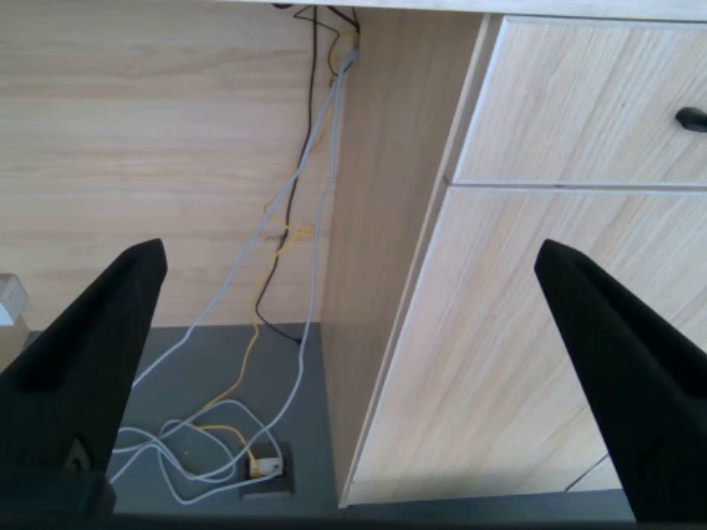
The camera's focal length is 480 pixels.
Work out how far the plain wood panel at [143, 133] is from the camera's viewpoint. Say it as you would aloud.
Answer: eight hundred ninety-three millimetres
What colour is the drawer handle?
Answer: Black
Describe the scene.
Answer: The space under a desk is seen between two black gripper fingers, with light wood-grain panels at the back and a cabinet on the right. Several cables hang down the back corner and lie in loops on the dark grey floor. Some of them run near a dark floor box at the lower part of the view.
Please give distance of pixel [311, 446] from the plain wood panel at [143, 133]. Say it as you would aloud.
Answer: seven hundred fifty millimetres
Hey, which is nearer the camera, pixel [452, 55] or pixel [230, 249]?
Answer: pixel [452, 55]
